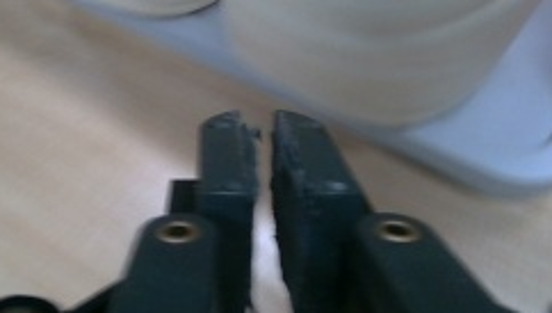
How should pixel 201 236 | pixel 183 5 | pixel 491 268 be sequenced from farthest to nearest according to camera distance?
pixel 183 5 → pixel 491 268 → pixel 201 236

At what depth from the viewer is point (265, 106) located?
0.565 ft

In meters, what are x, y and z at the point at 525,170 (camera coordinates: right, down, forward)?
(0.068, 0.003, 0.145)

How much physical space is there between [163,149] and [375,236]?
0.11m

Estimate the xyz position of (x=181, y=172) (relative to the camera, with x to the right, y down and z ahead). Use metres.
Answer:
(-0.031, 0.005, 0.161)

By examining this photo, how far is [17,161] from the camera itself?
0.537 feet

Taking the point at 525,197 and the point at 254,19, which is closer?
the point at 254,19

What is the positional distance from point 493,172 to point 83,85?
139mm

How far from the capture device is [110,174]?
0.16m

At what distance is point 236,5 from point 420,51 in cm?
4.9

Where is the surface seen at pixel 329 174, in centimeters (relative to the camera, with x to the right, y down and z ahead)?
(0.8, 0.3, 7.9)

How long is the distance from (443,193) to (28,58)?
0.520 ft

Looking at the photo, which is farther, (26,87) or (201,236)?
(26,87)

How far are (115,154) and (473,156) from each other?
11.1 cm

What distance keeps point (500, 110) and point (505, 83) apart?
11mm

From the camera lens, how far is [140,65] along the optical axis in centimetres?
18.2

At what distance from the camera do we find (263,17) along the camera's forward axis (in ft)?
0.42

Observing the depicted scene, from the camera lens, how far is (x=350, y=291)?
7.5 centimetres

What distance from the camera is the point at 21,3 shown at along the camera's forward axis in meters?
0.20

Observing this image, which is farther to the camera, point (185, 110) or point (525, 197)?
point (185, 110)

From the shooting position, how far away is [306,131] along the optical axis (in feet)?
0.31

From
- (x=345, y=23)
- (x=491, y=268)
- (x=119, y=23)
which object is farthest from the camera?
(x=119, y=23)

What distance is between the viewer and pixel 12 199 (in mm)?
157
